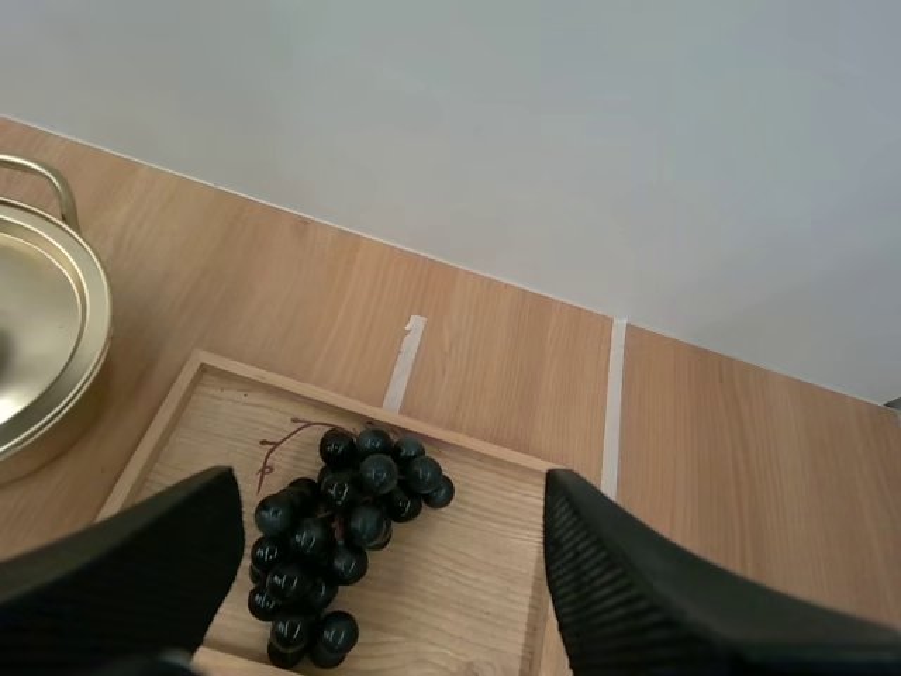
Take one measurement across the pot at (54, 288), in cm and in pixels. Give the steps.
Actual size ≈ 16.4 cm
Edges: (55, 169), (55, 455)
Size in the image = 455 - 169 = 286 px
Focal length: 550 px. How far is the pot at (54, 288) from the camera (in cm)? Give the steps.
Distance = focal length · actual size / size in the image = 550 · 16.4 / 286 = 31.5 cm
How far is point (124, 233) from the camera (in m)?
0.403
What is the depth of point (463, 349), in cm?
42.0
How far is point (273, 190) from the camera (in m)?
0.432
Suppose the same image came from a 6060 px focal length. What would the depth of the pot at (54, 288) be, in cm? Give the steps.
Distance = focal length · actual size / size in the image = 6060 · 16.4 / 286 = 347.5 cm
